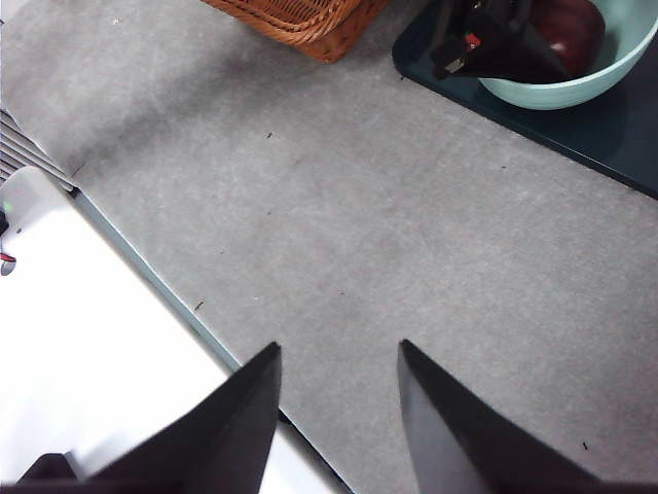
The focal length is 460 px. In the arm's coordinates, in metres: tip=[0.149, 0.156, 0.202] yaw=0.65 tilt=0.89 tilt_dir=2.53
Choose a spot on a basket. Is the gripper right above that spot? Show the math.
Basket: pixel (323, 28)
Where the gripper would land: (444, 425)
Gap right in the picture ≈ -0.052 m
Gap up in the picture ≈ 0.271 m
Picture right, in the arm's axes = (cos(yaw), sin(yaw)) = (cos(0.65), sin(0.65)) = (0.796, 0.605)
Picture up, in the arm's axes = (-sin(yaw), cos(yaw)) = (-0.605, 0.796)
Move = gap right × picture right + gap up × picture up = -0.052 × (0.796, 0.605) + 0.271 × (-0.605, 0.796) = (-0.205, 0.184) m
Target = tip + move = (0.149, 0.156) + (-0.205, 0.184) = (-0.056, 0.340) m
Distance to move = √((-0.205)² + 0.184²) = 0.275 m
Lined up (within 0.02 m)? 0.275 ≥ 0.02, so no
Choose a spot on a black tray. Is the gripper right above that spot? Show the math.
Black tray: pixel (609, 133)
Where the gripper would land: (444, 425)
Gap right in the picture ≈ 0.126 m
Gap up in the picture ≈ 0.178 m
Picture right, in the arm's axes = (cos(yaw), sin(yaw)) = (cos(0.65), sin(0.65)) = (0.796, 0.605)
Picture up, in the arm's axes = (-sin(yaw), cos(yaw)) = (-0.605, 0.796)
Move = gap right × picture right + gap up × picture up = 0.126 × (0.796, 0.605) + 0.178 × (-0.605, 0.796) = (-0.007, 0.218) m
Target = tip + move = (0.149, 0.156) + (-0.007, 0.218) = (0.142, 0.374) m
Distance to move = √((-0.007)² + 0.218²) = 0.218 m
Lined up (within 0.02 m)? 0.218 ≥ 0.02, so no
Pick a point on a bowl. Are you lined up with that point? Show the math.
Bowl: pixel (631, 20)
Where the gripper would land: (444, 425)
Gap right in the picture ≈ 0.151 m
Gap up in the picture ≈ 0.241 m
Picture right, in the arm's axes = (cos(yaw), sin(yaw)) = (cos(0.65), sin(0.65)) = (0.796, 0.605)
Picture up, in the arm's axes = (-sin(yaw), cos(yaw)) = (-0.605, 0.796)
Move = gap right × picture right + gap up × picture up = 0.151 × (0.796, 0.605) + 0.241 × (-0.605, 0.796) = (-0.026, 0.283) m
Target = tip + move = (0.149, 0.156) + (-0.026, 0.283) = (0.123, 0.439) m
Distance to move = √((-0.026)² + 0.283²) = 0.284 m
Lined up (within 0.02 m)? 0.284 ≥ 0.02, so no
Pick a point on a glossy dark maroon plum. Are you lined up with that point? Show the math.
Glossy dark maroon plum: pixel (572, 25)
Where the gripper would land: (444, 425)
Gap right in the picture ≈ 0.109 m
Gap up in the picture ≈ 0.224 m
Picture right, in the arm's axes = (cos(yaw), sin(yaw)) = (cos(0.65), sin(0.65)) = (0.796, 0.605)
Picture up, in the arm's axes = (-sin(yaw), cos(yaw)) = (-0.605, 0.796)
Move = gap right × picture right + gap up × picture up = 0.109 × (0.796, 0.605) + 0.224 × (-0.605, 0.796) = (-0.049, 0.244) m
Target = tip + move = (0.149, 0.156) + (-0.049, 0.244) = (0.100, 0.400) m
Distance to move = √((-0.049)² + 0.244²) = 0.249 m
Lined up (within 0.02 m)? 0.249 ≥ 0.02, so no
